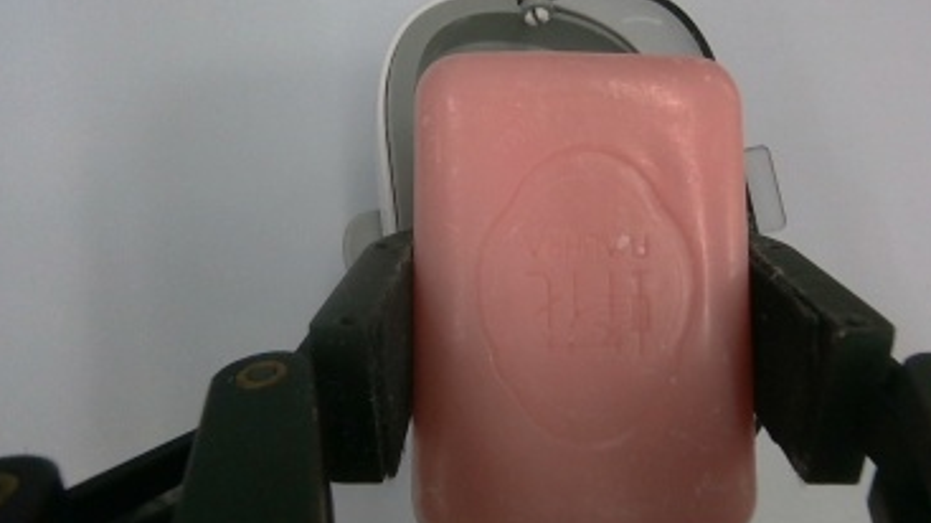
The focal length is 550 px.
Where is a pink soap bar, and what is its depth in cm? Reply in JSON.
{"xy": [584, 415], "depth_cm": 7.1}
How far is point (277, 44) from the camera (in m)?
0.180
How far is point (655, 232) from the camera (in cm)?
7.1
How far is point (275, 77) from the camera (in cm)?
17.8
